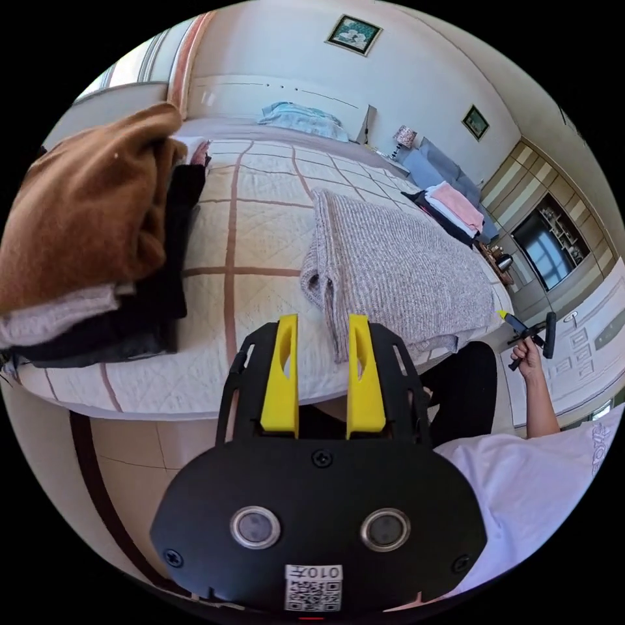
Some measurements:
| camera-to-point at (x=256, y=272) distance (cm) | 24.3 |
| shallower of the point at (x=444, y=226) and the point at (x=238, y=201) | point at (x=238, y=201) |
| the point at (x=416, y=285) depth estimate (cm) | 28.7 |
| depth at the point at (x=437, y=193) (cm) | 64.9 |
